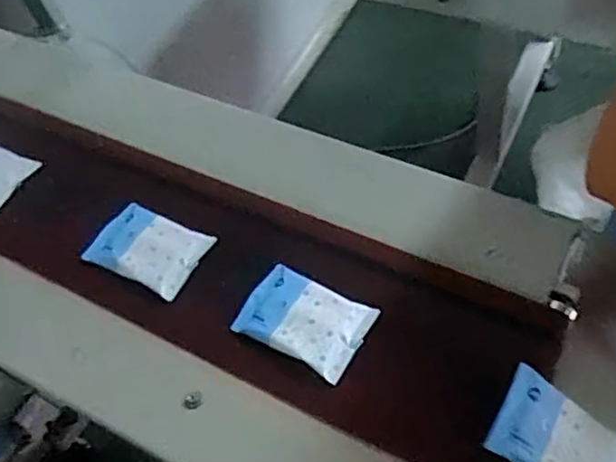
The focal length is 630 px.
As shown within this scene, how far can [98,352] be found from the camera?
68.7 centimetres

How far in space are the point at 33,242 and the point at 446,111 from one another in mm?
1254

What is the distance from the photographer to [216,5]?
183.0cm

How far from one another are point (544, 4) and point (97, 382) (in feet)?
3.97

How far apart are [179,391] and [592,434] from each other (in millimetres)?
400

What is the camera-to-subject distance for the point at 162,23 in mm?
2012

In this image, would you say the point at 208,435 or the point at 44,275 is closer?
the point at 208,435

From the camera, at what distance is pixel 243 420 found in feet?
2.02

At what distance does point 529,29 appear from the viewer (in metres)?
1.44

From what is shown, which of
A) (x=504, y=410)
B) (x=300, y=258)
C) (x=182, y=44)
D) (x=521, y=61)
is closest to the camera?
(x=504, y=410)

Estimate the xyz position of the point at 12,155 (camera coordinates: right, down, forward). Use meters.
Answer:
(-0.377, -0.097, 0.861)

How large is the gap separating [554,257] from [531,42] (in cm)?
99.9

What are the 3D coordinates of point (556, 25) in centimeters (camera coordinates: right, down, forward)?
(57.4, -47.1, 141.5)

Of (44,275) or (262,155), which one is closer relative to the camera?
(44,275)

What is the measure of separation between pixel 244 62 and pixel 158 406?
5.024 feet

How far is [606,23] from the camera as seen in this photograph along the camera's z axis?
4.538ft

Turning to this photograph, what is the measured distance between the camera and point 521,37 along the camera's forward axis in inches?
57.69

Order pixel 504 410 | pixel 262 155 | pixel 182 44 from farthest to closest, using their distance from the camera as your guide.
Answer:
pixel 182 44, pixel 262 155, pixel 504 410

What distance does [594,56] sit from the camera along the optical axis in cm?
146.4

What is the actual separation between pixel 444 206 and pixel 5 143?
1.897ft

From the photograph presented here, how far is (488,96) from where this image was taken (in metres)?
1.63

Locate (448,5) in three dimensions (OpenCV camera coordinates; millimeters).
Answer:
(313, -496, 1384)

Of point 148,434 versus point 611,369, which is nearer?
point 148,434
